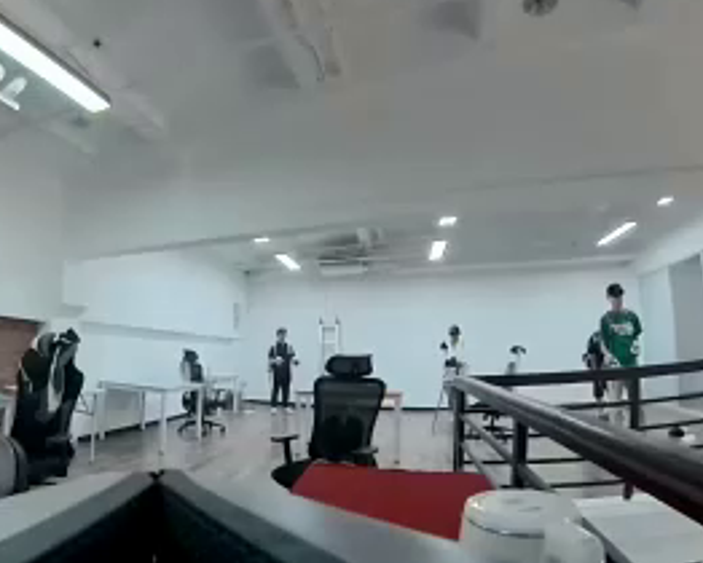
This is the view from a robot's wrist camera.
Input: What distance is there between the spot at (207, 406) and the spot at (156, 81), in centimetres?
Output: ~391.9 cm
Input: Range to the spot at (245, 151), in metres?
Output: Roughly 3.118 m.
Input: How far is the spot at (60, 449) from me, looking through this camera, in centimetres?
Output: Estimated at 171.9 cm.
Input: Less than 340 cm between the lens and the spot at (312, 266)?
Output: Nope.
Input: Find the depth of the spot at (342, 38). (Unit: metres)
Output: That's 2.871 m.
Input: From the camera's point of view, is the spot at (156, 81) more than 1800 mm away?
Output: Yep.
